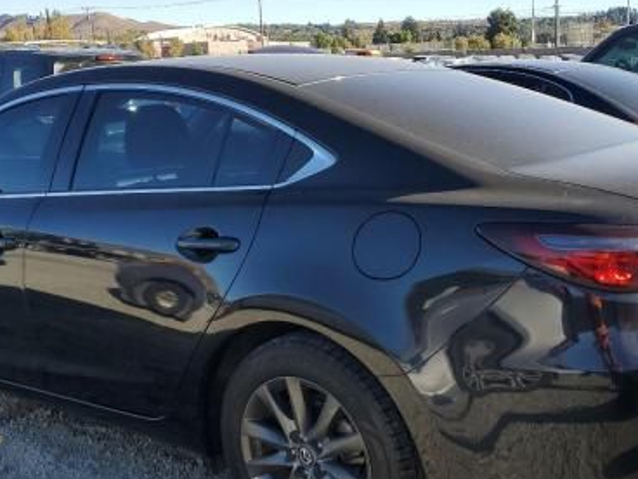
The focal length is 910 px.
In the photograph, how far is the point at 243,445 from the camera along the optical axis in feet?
10.0

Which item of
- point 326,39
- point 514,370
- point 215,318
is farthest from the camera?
point 326,39

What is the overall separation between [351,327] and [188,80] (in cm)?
123

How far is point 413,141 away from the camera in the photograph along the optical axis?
9.41ft

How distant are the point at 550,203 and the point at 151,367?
5.05 feet

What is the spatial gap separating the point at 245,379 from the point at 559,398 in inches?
41.5

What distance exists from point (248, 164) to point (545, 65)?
4.84 metres

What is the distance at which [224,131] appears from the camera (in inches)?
128

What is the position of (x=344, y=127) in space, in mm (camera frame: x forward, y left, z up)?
(2958, -81, 358)

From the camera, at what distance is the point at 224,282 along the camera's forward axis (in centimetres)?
299

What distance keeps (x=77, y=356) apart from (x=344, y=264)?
134 cm

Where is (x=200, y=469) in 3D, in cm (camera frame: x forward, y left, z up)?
(372, 49, -95)

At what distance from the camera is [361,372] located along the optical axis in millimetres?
2739

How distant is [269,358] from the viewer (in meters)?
2.92

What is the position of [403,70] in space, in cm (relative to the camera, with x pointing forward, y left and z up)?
(378, -34, 69)

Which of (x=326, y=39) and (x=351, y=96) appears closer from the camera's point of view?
(x=351, y=96)

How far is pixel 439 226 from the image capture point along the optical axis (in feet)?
8.53

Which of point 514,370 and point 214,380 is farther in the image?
point 214,380

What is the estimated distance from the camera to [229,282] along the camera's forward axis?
117 inches

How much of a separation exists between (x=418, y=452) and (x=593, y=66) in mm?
5604

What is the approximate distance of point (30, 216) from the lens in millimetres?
3674

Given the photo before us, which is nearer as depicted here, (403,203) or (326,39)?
(403,203)

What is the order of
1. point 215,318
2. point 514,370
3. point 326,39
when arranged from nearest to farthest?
point 514,370
point 215,318
point 326,39
